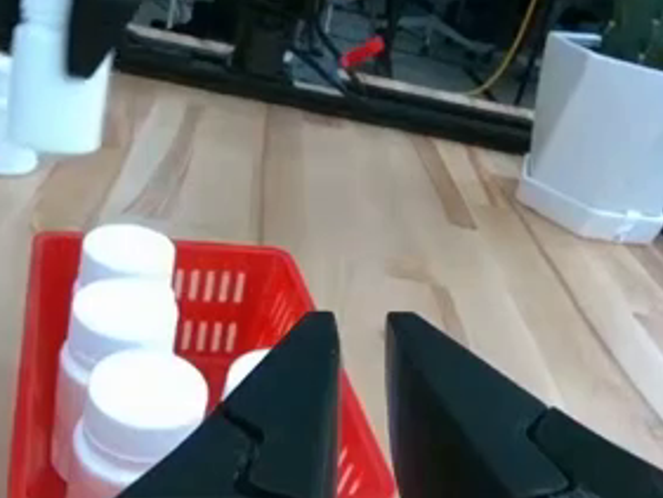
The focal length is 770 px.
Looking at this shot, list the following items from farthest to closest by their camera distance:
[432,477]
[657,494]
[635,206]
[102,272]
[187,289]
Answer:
[635,206] > [187,289] > [102,272] > [432,477] > [657,494]

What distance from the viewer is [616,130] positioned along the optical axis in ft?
1.927

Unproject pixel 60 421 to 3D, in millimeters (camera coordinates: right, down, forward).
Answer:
(-92, 58, 258)

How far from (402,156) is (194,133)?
0.192 m

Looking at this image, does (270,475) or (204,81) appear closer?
(270,475)

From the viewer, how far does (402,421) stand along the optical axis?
9.6 centimetres

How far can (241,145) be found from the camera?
631 millimetres

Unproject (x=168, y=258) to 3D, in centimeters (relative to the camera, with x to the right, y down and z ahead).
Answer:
(-6.4, 0.4, 29.9)

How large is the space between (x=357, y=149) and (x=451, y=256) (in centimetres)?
18.2

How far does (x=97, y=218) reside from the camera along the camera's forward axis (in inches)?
18.38

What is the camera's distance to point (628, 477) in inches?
2.50

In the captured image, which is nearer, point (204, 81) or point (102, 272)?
point (102, 272)

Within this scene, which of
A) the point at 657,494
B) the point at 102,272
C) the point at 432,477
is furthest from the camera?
the point at 102,272

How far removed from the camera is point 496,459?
0.068 metres

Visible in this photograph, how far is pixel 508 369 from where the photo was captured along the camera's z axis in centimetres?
43.1

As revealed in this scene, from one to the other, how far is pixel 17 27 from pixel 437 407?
29.4 centimetres

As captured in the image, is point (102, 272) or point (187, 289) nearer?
point (102, 272)

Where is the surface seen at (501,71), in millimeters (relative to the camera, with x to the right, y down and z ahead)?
(765, -801, 3463)

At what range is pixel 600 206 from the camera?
0.618 meters

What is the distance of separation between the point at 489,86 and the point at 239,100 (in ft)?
9.612

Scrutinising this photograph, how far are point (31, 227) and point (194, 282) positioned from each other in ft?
0.482

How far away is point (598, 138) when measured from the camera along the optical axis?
0.595m

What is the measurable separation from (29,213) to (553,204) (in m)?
0.409
